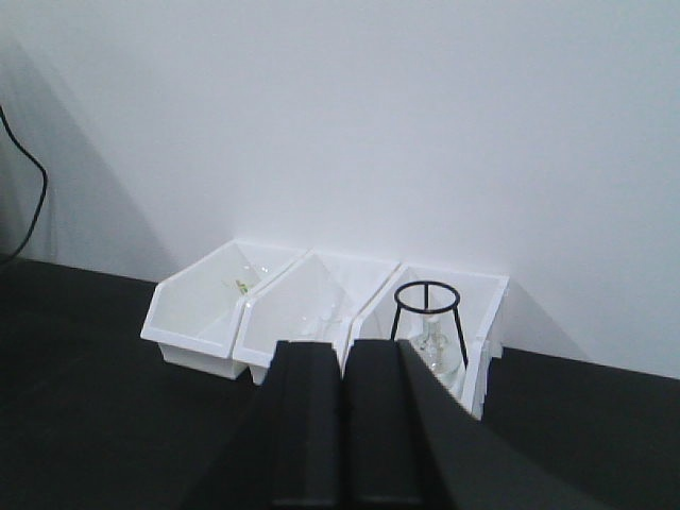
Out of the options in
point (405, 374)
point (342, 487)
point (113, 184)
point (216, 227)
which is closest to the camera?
point (342, 487)

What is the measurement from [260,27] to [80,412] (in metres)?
0.584

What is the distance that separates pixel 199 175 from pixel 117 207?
0.229 metres

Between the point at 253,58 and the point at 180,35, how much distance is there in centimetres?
13.5

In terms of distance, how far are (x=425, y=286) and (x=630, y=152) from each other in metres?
0.290

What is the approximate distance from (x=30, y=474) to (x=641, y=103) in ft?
2.649

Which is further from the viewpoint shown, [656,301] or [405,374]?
[656,301]

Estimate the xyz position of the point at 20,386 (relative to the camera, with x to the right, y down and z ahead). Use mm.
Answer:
(-460, 212, 761)

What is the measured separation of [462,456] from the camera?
7.6 cm

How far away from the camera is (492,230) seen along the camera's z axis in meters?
0.722

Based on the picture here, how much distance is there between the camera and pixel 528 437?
0.605 metres

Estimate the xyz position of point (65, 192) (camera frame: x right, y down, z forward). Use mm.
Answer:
(-560, -94, 1077)

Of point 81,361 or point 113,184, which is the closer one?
point 81,361

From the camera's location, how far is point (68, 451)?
2.066 feet

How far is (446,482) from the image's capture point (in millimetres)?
68

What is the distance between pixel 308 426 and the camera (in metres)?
0.086

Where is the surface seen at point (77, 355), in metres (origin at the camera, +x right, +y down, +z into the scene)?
(-0.412, 0.183, 0.827)

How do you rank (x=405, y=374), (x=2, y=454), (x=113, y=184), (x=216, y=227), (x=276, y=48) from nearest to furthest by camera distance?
(x=405, y=374)
(x=2, y=454)
(x=276, y=48)
(x=216, y=227)
(x=113, y=184)

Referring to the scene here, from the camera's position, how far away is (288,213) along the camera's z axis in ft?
2.821

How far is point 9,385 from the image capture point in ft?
2.503

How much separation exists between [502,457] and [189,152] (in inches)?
35.05

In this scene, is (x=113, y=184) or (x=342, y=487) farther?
(x=113, y=184)

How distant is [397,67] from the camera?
0.697 meters
